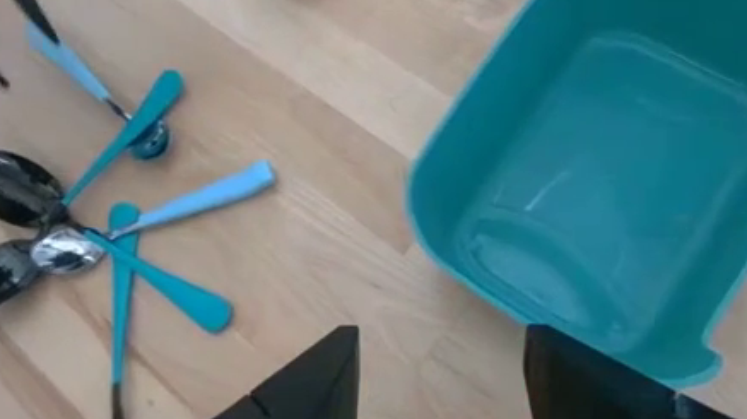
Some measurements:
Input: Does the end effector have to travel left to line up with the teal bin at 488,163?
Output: No.
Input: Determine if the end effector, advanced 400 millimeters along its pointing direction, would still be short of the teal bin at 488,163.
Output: No.
